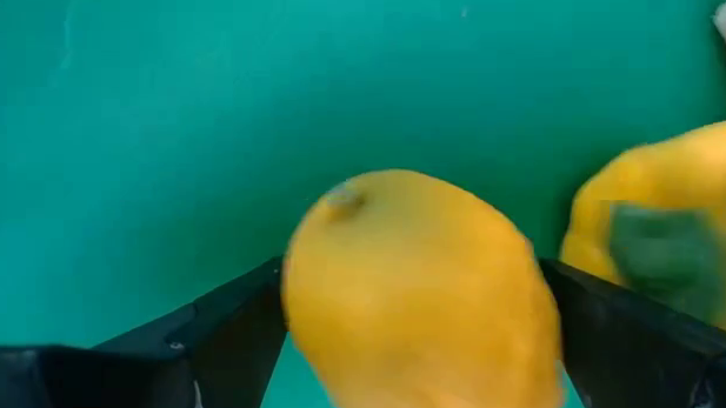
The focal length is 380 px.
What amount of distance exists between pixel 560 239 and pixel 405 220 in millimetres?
75

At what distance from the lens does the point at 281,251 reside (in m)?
0.116

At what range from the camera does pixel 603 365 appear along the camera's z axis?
7.3 centimetres

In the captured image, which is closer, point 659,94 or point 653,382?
point 653,382

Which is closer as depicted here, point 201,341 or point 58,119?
point 201,341

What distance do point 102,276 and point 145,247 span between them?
1.5 cm

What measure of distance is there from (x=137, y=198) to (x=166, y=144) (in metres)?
0.017

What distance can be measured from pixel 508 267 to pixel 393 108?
2.26 inches

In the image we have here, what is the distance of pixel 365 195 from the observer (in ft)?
0.287

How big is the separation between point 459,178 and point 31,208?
0.397 feet

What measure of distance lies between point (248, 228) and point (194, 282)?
0.91 inches

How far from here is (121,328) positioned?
113 mm

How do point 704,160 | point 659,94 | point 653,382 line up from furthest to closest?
point 659,94 → point 704,160 → point 653,382

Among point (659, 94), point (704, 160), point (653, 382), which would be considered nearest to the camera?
point (653, 382)

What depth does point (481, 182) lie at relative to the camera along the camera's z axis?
0.399ft

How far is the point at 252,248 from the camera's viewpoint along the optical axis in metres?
0.114

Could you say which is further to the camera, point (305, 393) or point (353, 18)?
point (305, 393)

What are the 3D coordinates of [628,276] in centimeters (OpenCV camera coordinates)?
(7.3, 2.0, 10.2)

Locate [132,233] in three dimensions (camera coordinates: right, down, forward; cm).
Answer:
(-6.5, 0.8, 10.8)

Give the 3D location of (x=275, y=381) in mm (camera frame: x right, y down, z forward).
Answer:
(-29, 58, 124)

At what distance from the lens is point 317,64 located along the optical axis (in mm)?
107

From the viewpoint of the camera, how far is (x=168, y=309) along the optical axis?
11.4 centimetres

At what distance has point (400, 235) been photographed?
80 mm
